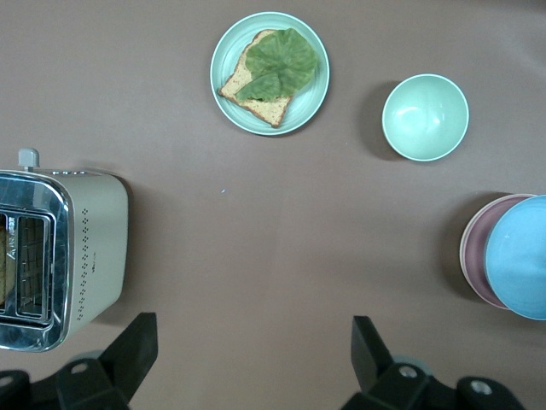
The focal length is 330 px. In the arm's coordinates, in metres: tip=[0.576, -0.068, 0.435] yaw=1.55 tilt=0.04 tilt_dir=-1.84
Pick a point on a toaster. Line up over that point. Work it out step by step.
Toaster: pixel (63, 218)
Where the gripper would land: (279, 224)
Gap right in the picture: about -0.281 m
Gap up in the picture: about 0.035 m
Picture right, in the arm's axes = (cos(yaw), sin(yaw)) = (cos(1.55), sin(1.55)) = (0.021, 1.000)
Picture up, in the arm's axes = (-sin(yaw), cos(yaw)) = (-1.000, 0.021)
Move = gap right * picture right + gap up * picture up = -0.281 * (0.021, 1.000) + 0.035 * (-1.000, 0.021) = (-0.041, -0.280) m
New position = tip + move = (0.576, -0.068) + (-0.041, -0.280) = (0.535, -0.348) m
Length of the move = sqrt((-0.041)^2 + (-0.280)^2) = 0.283 m
Lined up before moving (within 0.02 m)? 0.283 >= 0.02, so no
